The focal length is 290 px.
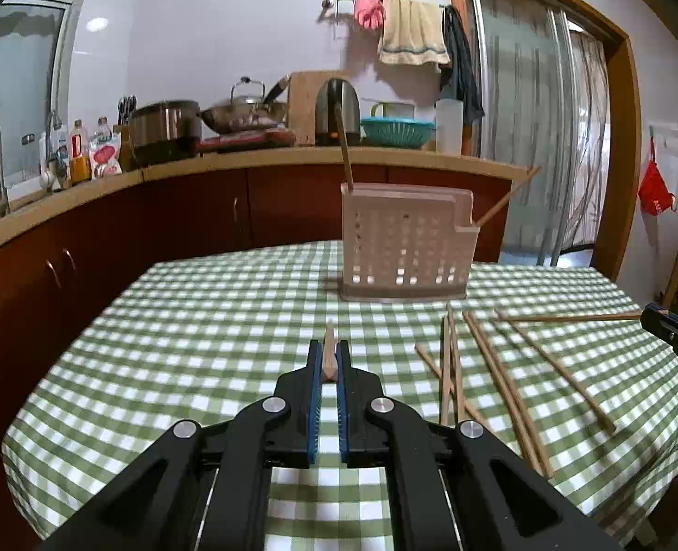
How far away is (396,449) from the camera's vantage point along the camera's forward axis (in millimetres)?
61

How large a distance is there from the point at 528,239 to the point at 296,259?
5.572 feet

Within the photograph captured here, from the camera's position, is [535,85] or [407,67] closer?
[407,67]

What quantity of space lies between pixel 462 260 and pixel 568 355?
0.20 m

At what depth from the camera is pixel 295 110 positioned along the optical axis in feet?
3.48

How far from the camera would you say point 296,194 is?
28.32 inches

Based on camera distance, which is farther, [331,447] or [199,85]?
[199,85]

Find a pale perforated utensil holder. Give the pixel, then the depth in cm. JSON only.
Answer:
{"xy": [403, 244], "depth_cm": 34.3}

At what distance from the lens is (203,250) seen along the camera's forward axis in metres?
0.80

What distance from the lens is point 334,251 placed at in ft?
1.84

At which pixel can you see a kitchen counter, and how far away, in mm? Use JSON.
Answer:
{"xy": [282, 158], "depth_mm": 665}

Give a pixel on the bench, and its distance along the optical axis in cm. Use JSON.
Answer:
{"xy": [218, 314], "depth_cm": 34.8}

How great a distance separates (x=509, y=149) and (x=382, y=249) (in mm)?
1555

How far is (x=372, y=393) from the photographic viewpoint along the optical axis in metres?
0.09

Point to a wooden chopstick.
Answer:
(329,351)

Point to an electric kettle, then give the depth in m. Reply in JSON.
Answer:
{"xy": [326, 113], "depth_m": 0.748}

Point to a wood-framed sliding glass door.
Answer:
(556, 133)

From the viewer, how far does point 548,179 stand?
137.8 cm

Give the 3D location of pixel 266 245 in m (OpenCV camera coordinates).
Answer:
(-0.204, -0.084, 0.785)

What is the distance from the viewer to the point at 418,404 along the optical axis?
227mm

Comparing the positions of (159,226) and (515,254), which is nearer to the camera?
(159,226)

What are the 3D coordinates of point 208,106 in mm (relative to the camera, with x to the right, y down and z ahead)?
(-606, -803, 1075)

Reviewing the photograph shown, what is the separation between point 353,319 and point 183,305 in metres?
0.24
